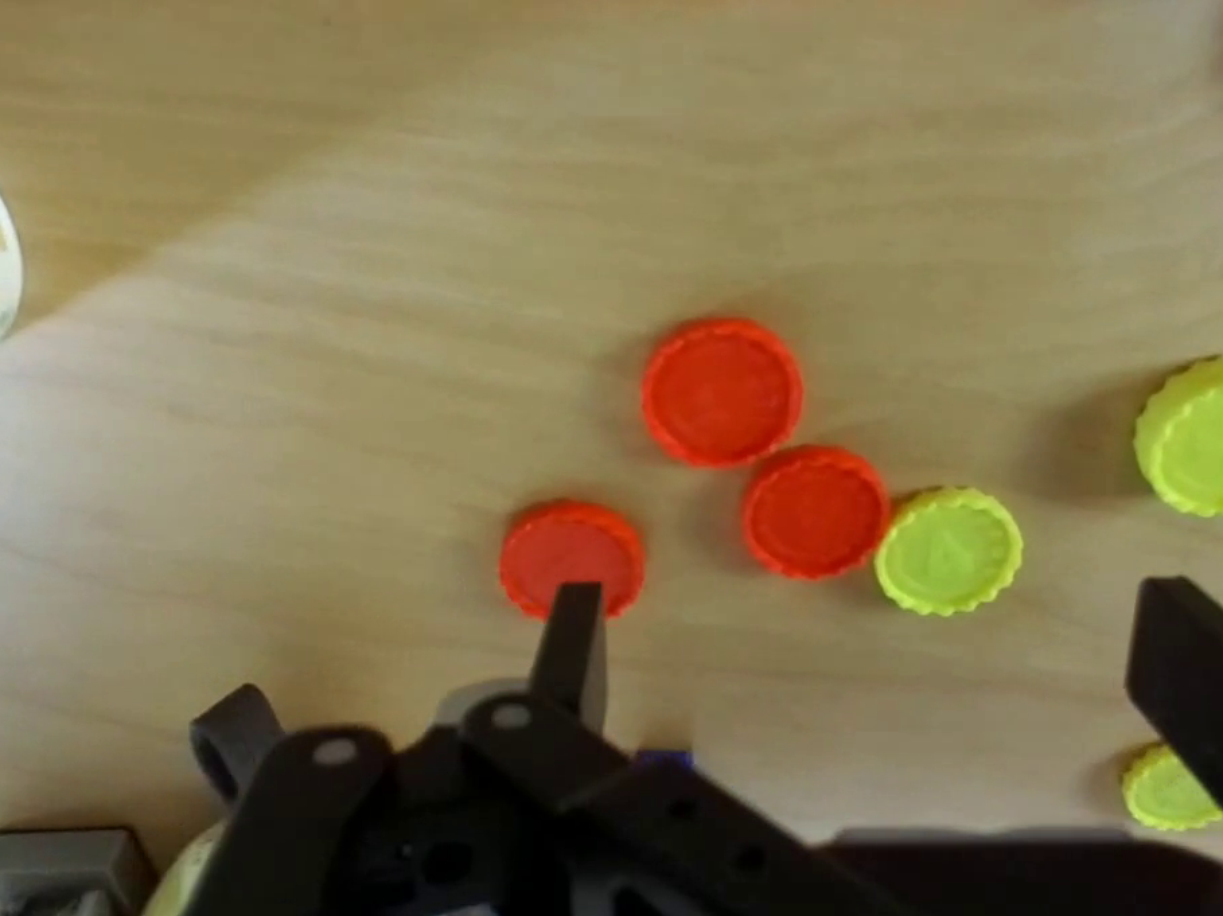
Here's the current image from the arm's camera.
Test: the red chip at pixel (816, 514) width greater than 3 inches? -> No.
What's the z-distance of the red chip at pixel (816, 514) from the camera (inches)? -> 8.3 inches.
